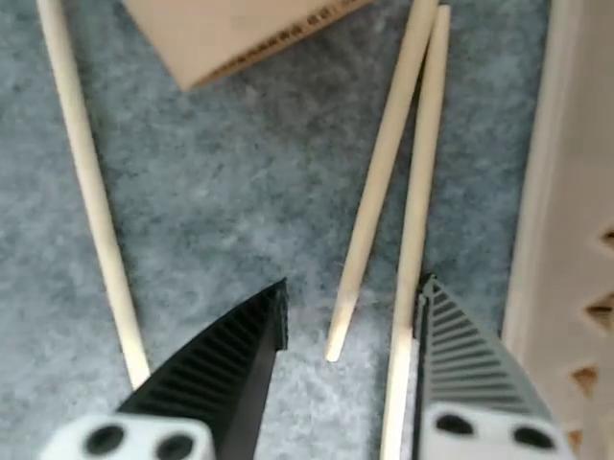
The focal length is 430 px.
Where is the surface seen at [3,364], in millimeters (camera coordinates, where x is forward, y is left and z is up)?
(137, 97, -43)

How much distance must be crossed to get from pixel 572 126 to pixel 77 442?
0.119 metres

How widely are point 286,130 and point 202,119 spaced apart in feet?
0.071

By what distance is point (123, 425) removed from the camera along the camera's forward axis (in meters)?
0.075

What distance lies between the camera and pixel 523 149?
108 millimetres

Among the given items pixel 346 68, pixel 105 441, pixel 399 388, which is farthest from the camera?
pixel 399 388

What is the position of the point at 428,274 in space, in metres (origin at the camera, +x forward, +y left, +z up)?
(0.118, -0.033, -0.012)

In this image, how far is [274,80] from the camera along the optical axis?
0.354 feet

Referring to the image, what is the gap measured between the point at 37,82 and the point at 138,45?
0.029 m

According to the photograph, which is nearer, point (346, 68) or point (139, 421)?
point (139, 421)

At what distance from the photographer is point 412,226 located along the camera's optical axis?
0.373 feet

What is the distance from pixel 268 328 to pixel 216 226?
3.1 cm

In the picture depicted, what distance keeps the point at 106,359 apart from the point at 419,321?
0.095 m

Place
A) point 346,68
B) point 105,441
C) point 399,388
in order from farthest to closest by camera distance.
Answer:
1. point 399,388
2. point 346,68
3. point 105,441

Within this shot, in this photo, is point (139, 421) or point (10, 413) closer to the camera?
point (139, 421)

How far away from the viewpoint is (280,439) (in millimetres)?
137

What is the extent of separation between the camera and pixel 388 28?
0.337 ft

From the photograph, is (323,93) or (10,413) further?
(10,413)

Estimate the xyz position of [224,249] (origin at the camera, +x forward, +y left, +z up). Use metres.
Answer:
(0.121, 0.023, -0.006)

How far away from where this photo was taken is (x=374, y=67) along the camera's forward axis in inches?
4.15

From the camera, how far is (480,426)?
0.073 meters

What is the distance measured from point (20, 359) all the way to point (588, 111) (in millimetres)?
172

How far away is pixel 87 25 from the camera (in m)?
0.108
